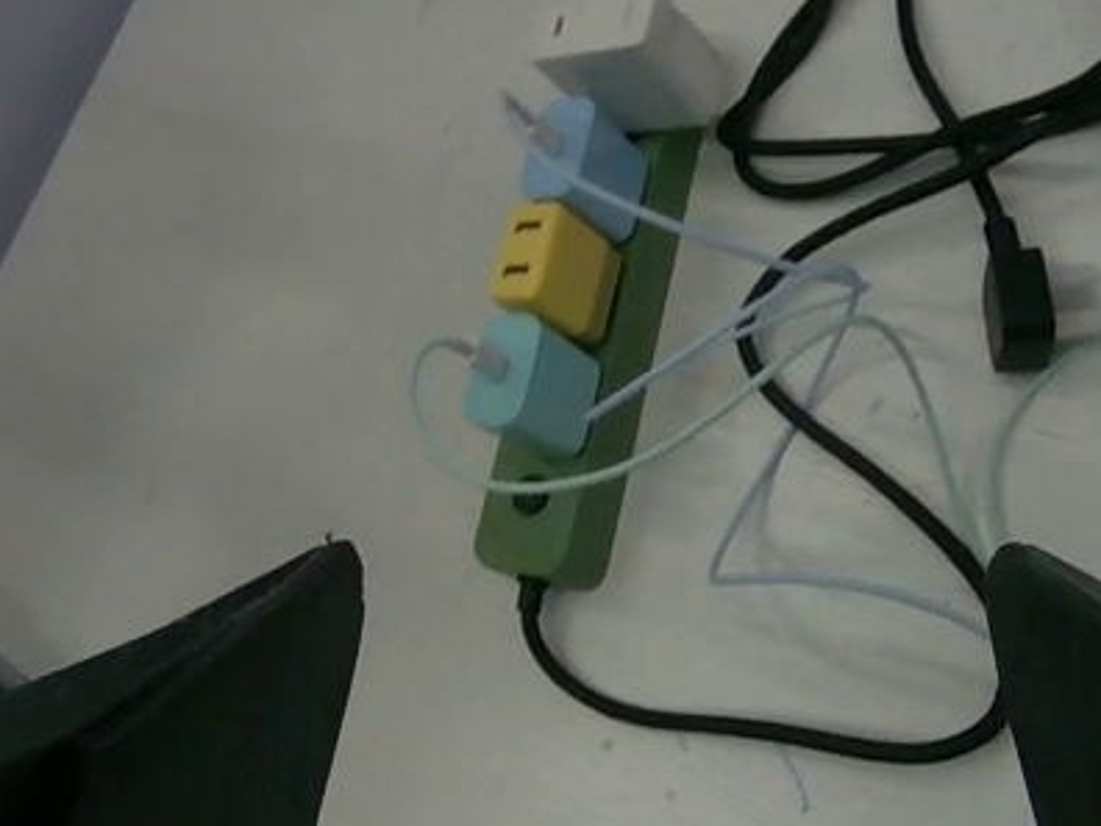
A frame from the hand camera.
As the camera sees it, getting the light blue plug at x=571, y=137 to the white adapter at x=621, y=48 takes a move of 0.020 m to the right, 0.027 m up and 0.017 m back.
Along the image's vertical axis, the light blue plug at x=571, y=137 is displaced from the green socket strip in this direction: up.
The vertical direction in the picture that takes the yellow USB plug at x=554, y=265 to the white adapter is up.
